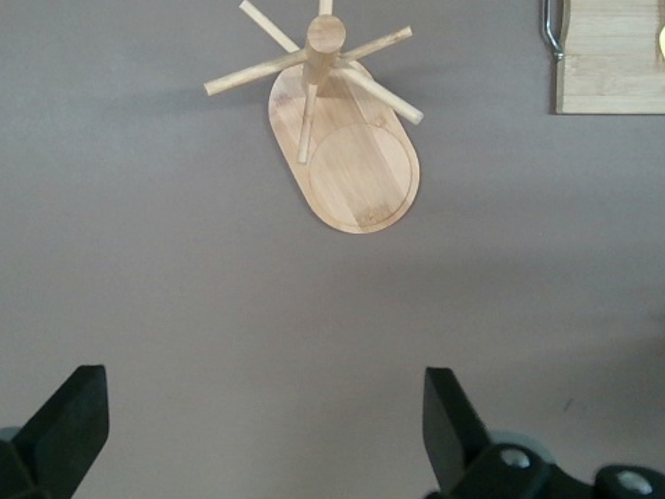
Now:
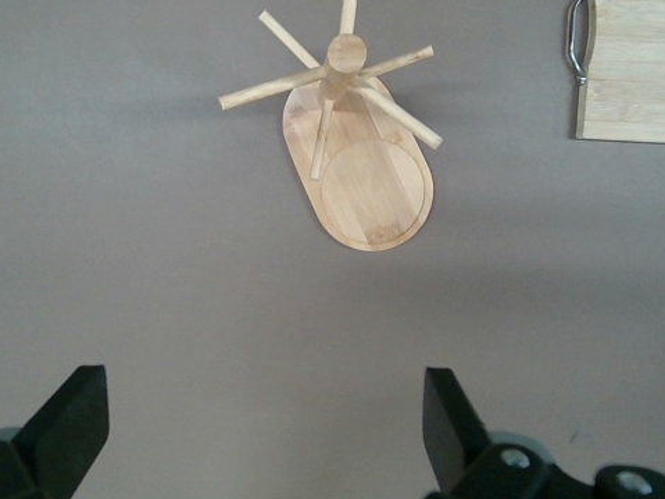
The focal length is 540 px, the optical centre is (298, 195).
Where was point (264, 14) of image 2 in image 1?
[244, 3]
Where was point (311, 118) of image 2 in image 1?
[296, 106]
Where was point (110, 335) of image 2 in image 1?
[108, 329]
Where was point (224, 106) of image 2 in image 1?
[209, 92]
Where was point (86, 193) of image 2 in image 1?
[78, 190]
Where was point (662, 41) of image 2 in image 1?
[635, 14]
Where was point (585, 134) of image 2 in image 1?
[565, 108]
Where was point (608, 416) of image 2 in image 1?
[600, 383]
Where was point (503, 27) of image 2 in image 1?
[480, 7]
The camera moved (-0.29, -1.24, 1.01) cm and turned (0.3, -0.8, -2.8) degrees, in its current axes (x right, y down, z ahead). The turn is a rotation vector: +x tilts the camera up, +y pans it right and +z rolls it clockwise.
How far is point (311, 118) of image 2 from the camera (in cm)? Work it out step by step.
Match in image 1: (296, 106)
Lens distortion: small
With the camera's turn undone = (296, 106) rotated by (-0.3, 0.8, 2.8) degrees = (308, 109)
Shift in y = 109 − 118 = -9 px, too small to triangulate
Estimated depth ≈ 60.9 cm
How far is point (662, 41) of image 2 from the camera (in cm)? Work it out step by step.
Match in image 1: (635, 14)
Lens distortion: small
With the camera's turn undone = (635, 14) rotated by (-0.3, 0.8, 2.8) degrees = (653, 32)
Shift in x = 653 − 662 = -9 px, too small to triangulate
Estimated depth ≈ 59.3 cm
